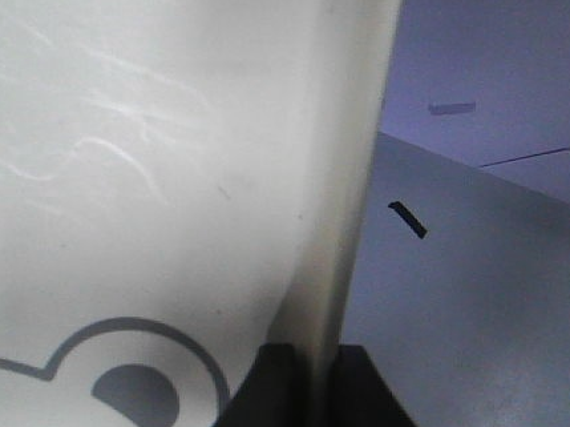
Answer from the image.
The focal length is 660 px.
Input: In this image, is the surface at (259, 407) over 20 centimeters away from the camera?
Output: no
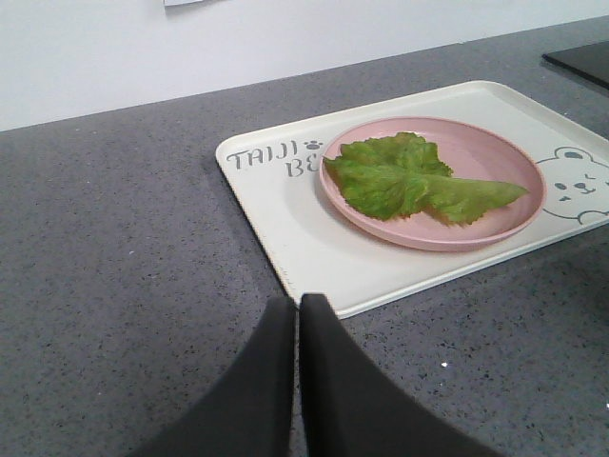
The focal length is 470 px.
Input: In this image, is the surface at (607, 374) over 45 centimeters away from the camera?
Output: no
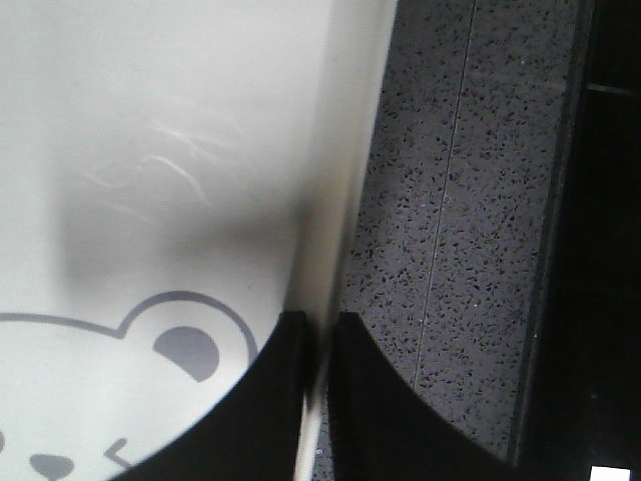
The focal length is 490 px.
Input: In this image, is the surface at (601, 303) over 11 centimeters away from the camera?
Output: yes
